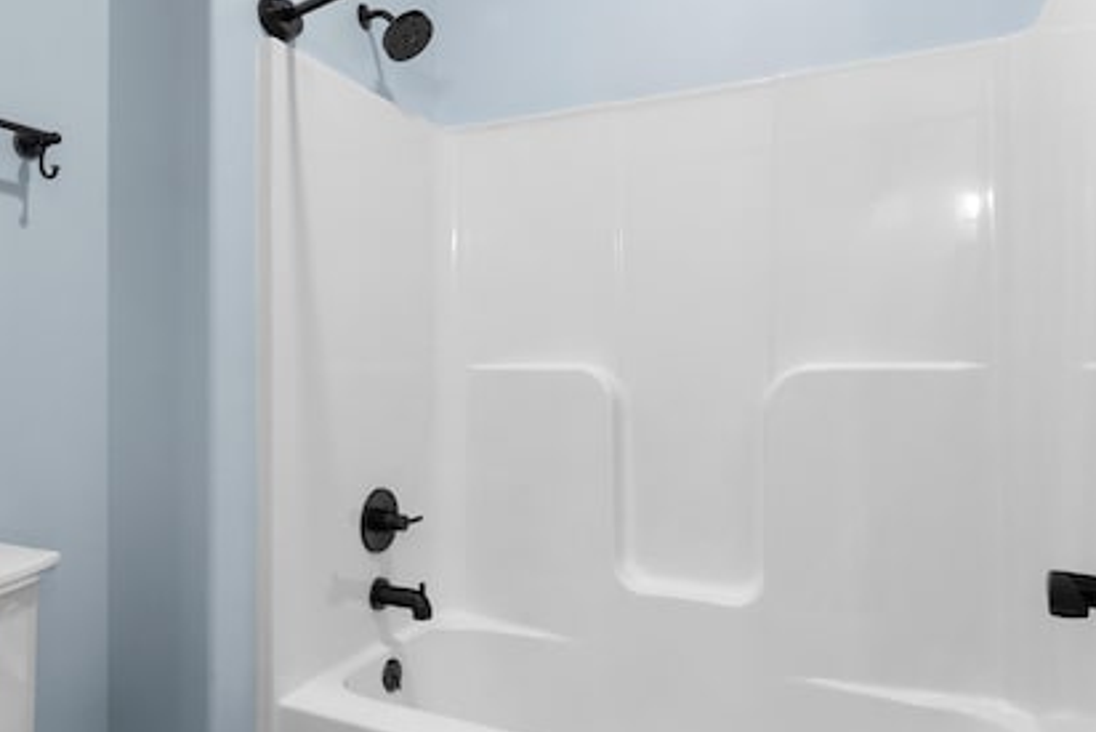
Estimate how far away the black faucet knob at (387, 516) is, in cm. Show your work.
Edge pixels: (371, 553), (416, 515)
Actual span: about 15.3 cm
Span in the image = sqrt((416 - 371)^2 + (553 - 515)^2) = 59 px
Focal length: about 790 px
Distance = focal length * actual span / span in the image = 790 * 15.3 / 59 = 204.9 cm
